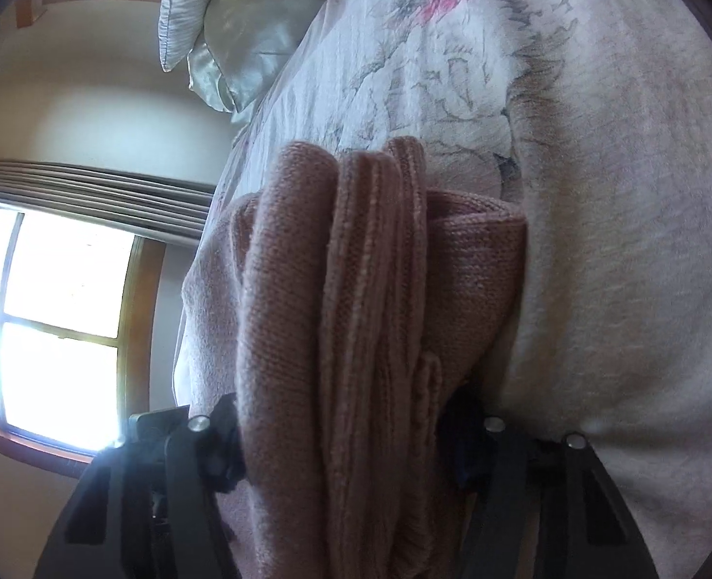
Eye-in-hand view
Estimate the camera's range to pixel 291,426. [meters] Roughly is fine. It's 0.06 metres away.
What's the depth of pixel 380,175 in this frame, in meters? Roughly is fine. 0.07 metres from the camera.
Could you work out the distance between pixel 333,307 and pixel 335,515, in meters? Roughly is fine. About 0.05 metres apart.
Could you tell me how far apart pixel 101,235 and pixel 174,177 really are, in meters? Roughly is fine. About 0.55 metres, straight-line.
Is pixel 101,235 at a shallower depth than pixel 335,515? no
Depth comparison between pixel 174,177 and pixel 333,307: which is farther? It's pixel 174,177.
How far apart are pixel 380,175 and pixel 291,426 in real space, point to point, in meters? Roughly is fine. Roughly 0.06 metres in a straight line.
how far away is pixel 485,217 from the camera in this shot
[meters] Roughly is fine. That's 0.07 metres.
